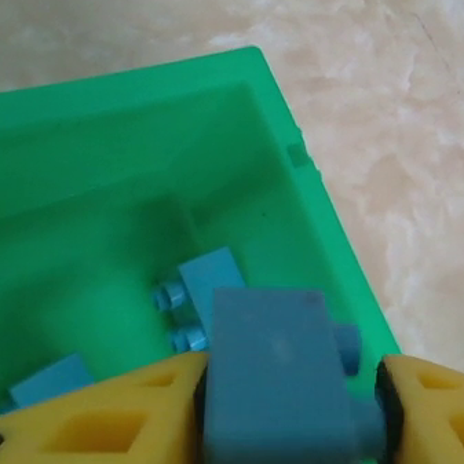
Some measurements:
If the hand keeps moving straight where it points, how far until the fingertips are level with the green container located at column 69, row 150? 2.6 in
How far are the gripper fingertips from the blue lego located at column 269, row 343? 0.6 in
Using the camera on the wrist, should the hand be nudged up or down to point right at the green container located at column 69, row 150? up
For alignment with the green container located at column 69, row 150, would you move the gripper left or right? left
